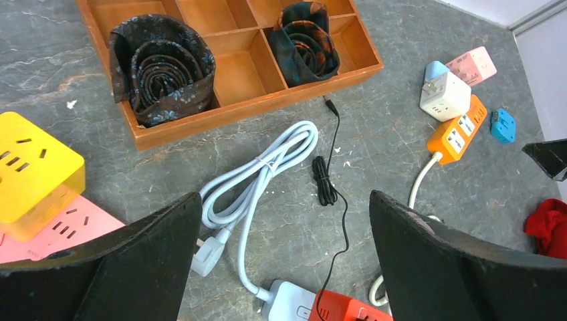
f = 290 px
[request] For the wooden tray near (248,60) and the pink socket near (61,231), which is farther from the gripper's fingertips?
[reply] The wooden tray.
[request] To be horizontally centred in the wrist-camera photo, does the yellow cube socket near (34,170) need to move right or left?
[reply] Right.
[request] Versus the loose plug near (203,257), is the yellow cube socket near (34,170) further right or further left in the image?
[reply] Left.
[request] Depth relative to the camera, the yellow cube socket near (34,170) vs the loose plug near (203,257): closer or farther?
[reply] Closer.
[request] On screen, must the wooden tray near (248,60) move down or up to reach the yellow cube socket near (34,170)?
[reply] Down.
